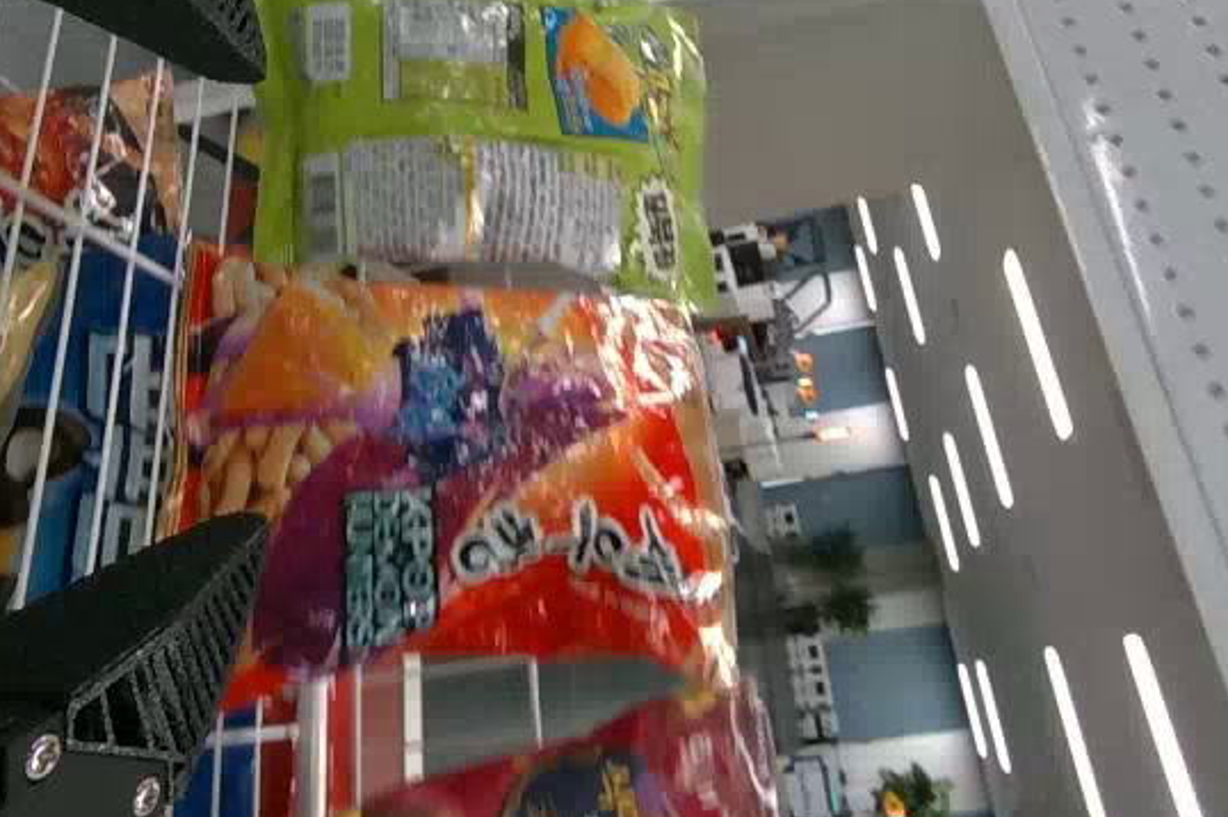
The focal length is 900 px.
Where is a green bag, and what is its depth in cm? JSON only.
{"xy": [485, 128], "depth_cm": 39.8}
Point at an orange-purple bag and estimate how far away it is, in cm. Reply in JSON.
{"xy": [475, 484], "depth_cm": 32.4}
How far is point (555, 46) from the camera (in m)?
0.43
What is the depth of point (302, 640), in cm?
29.4
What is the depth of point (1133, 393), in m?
0.34
